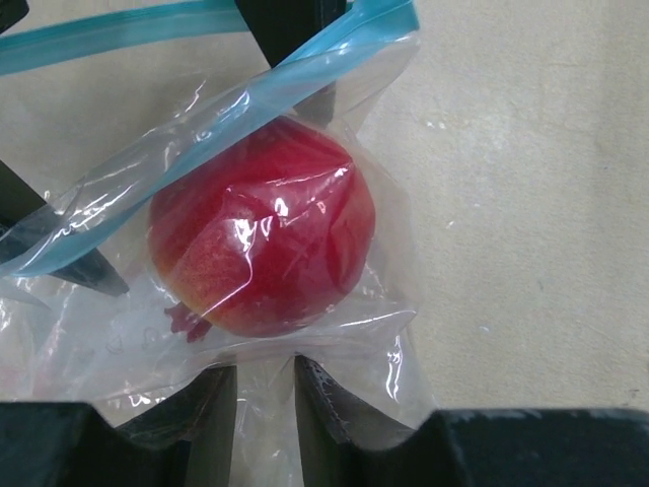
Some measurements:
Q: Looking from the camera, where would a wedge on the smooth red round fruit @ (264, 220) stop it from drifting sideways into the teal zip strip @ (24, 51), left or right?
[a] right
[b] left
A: [b]
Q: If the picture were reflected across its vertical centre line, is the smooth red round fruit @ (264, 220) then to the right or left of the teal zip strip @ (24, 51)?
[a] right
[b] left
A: [b]
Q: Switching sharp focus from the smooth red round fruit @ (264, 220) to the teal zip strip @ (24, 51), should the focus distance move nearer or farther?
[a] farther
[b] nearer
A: [a]
